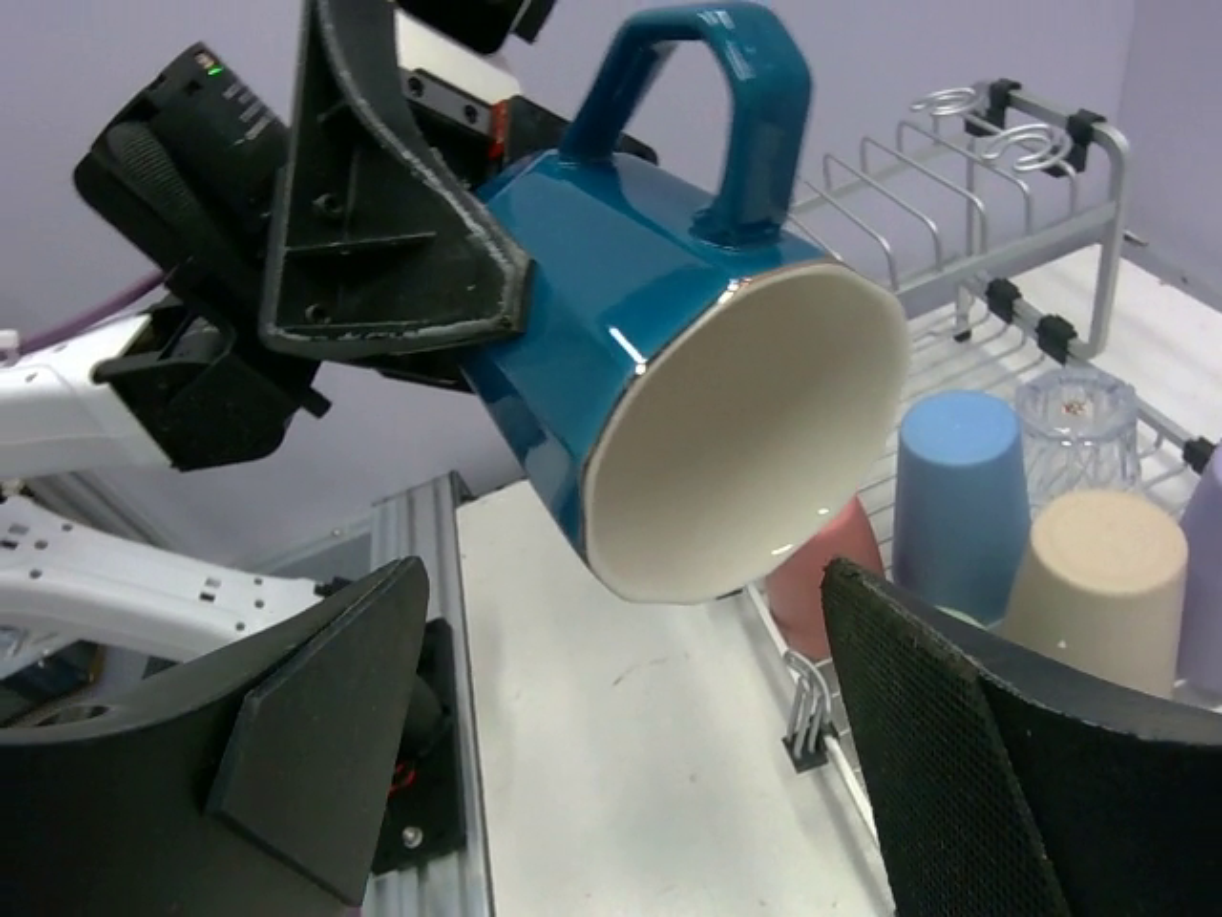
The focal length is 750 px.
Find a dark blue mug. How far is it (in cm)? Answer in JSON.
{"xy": [694, 400], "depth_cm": 13.8}
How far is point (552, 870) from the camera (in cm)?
47.8
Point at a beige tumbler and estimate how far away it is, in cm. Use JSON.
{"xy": [1096, 597], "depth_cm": 31.4}
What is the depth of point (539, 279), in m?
0.150
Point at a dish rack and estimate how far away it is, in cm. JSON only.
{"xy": [986, 342], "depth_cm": 68.4}
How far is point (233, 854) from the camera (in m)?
0.079
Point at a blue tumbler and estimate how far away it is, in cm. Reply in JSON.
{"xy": [961, 482], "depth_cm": 38.9}
